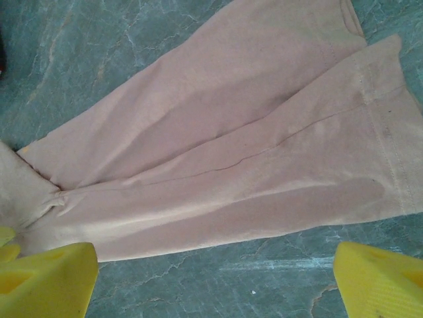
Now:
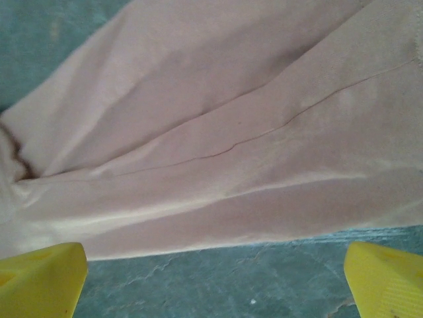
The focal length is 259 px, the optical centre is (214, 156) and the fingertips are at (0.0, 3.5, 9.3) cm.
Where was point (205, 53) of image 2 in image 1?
[221, 94]
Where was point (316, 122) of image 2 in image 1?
[299, 144]
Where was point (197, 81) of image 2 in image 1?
[214, 113]
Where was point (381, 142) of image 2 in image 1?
[344, 159]
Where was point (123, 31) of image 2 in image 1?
[158, 74]
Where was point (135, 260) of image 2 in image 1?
[153, 259]
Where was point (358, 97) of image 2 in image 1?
[327, 127]
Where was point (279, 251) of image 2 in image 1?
[275, 247]
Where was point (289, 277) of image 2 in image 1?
[282, 269]
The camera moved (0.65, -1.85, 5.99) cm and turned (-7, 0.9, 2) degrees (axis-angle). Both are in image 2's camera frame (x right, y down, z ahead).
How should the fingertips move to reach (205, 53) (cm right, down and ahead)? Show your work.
In image 1: (221, 94)
Lens distortion: small
With the camera's turn undone = (221, 94) rotated by (7, -0.9, -2) degrees = (214, 59)
Disparity in x = 214 - 205 = 9 px, too small to triangulate
Depth by eye ~ 18.2 cm
Right of the camera = (x - centre x) * depth / focal length = (205 - 214) * 18.2 / 259 = -0.6 cm
Down from the camera = (y - centre y) * depth / focal length = (53 - 156) * 18.2 / 259 = -7.2 cm
Offset = (right, down, depth) - fingertips = (-0.6, -7.2, 18.2) - (0.0, 3.5, 9.3) = (-0.6, -10.7, 8.9) cm
Between the fingers? no
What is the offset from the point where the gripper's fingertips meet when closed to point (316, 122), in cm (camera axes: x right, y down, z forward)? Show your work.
In image 1: (299, 144)
Lens distortion: small
With the camera's turn undone = (299, 144) rotated by (7, -0.9, -2) degrees = (295, 109)
Disparity in x = 295 - 316 = -21 px
Pixels from centre = 295 - 214 = 81 px
Depth = (focal length * move right - pixels from centre * move ahead) / disparity = (259 * 0.65 - 81 * 5.99) / (-21) = (168.35 - 485.19) / (-21) = -316.84 / (-21) = 15.1 cm
Right of the camera = (x - centre x) * depth / focal length = (316 - 214) * 15.1 / 259 = 5.9 cm
Down from the camera = (y - centre y) * depth / focal length = (122 - 156) * 15.1 / 259 = -2.0 cm
Offset = (right, down, depth) - fingertips = (5.9, -2.0, 15.1) - (0.0, 3.5, 9.3) = (5.9, -5.5, 5.8) cm
Between the fingers? no
